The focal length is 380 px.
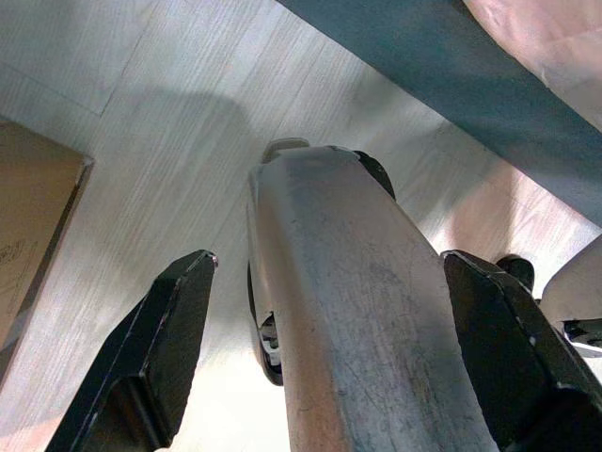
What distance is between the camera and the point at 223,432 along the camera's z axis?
1.848ft

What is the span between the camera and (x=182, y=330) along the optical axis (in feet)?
0.276

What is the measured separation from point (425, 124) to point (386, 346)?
0.471m

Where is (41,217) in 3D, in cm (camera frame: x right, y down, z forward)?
(-30.7, -0.6, 44.1)

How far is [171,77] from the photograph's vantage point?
1.539ft

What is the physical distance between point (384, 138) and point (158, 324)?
478 millimetres

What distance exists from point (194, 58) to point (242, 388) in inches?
17.93

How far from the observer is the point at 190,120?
482 millimetres

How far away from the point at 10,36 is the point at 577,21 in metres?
0.562

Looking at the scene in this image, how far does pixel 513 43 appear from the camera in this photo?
0.925 ft

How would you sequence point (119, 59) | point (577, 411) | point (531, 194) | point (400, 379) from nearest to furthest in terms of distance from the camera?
1. point (577, 411)
2. point (400, 379)
3. point (119, 59)
4. point (531, 194)

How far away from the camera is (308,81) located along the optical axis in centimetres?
48.3

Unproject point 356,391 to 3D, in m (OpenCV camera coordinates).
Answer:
(0.014, 0.043, 0.097)

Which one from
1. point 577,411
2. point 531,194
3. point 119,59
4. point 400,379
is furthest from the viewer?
point 531,194

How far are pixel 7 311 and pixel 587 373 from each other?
594 millimetres

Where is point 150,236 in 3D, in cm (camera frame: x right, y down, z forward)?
(-20.5, 1.8, 50.3)

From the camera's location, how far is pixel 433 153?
1.739 ft

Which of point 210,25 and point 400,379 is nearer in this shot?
point 400,379

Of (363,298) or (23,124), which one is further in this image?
(23,124)

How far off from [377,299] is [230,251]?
0.420 m

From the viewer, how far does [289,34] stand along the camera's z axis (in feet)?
1.544

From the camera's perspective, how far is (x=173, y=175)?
0.491 meters
